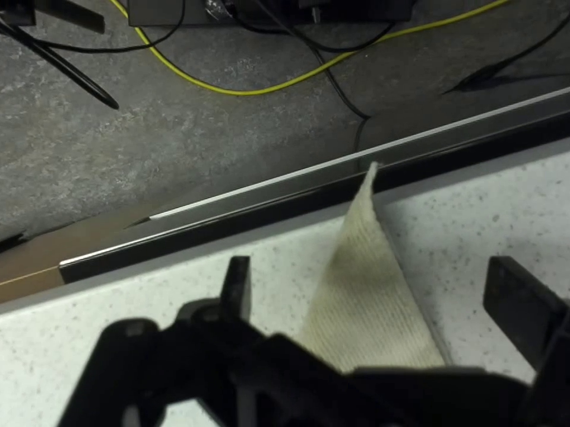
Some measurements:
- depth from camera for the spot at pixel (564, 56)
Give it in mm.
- 1016 millimetres.
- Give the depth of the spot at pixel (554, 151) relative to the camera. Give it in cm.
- 18.3 centimetres.
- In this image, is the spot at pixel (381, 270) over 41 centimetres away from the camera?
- No.
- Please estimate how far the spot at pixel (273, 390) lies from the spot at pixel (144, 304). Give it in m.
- 0.143 metres.
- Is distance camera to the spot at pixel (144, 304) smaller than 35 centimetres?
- Yes.
